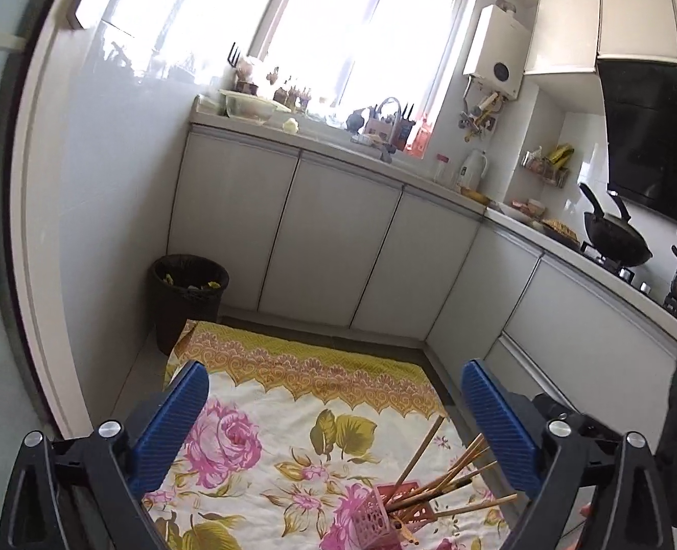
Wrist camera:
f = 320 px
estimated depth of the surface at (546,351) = 81 cm
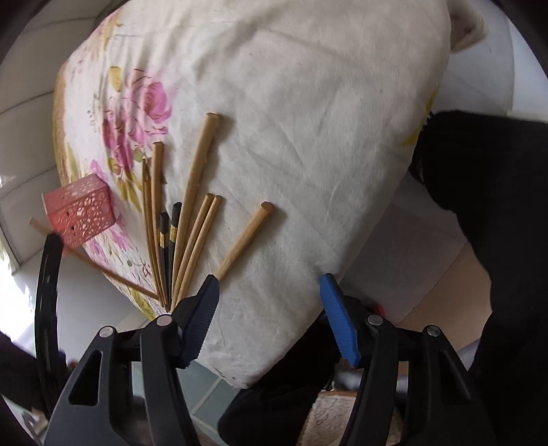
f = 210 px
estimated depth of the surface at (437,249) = 36 cm
